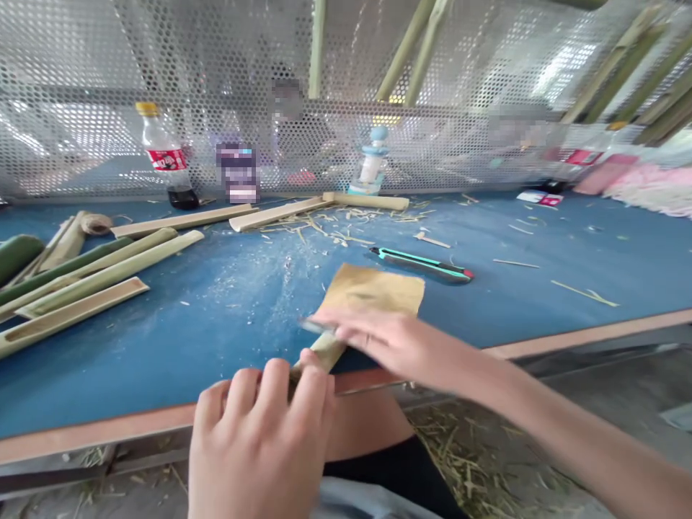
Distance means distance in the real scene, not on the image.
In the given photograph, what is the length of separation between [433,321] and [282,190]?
1.731 feet

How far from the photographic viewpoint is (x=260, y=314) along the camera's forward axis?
264mm

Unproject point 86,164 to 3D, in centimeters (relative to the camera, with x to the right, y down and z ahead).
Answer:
(-90.3, -44.5, 63.9)

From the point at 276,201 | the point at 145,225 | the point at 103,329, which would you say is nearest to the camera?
the point at 103,329

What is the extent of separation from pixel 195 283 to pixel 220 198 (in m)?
0.319

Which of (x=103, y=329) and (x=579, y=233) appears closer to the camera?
(x=103, y=329)

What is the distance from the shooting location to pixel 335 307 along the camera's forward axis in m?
0.264

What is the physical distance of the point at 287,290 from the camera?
307 millimetres

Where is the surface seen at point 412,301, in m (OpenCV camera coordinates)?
(0.078, 0.068, 0.303)

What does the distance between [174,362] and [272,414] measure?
0.134 m

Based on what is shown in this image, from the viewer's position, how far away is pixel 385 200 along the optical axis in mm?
589

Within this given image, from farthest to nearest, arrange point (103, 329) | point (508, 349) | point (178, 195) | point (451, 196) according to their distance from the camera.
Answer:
1. point (451, 196)
2. point (178, 195)
3. point (508, 349)
4. point (103, 329)

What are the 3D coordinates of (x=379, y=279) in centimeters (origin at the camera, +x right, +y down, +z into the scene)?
(4.2, 3.6, 32.2)

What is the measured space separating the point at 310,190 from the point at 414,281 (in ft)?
1.476

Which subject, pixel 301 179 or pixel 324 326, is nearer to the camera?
pixel 324 326

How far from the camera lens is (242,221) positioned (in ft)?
1.404

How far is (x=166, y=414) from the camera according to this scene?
16.2cm

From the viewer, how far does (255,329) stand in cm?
24.3

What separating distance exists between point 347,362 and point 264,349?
0.086 meters

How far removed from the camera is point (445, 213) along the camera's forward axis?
2.053 ft

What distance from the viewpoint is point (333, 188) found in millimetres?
628

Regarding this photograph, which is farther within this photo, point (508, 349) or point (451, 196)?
point (451, 196)

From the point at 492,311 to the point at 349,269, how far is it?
20.0 cm
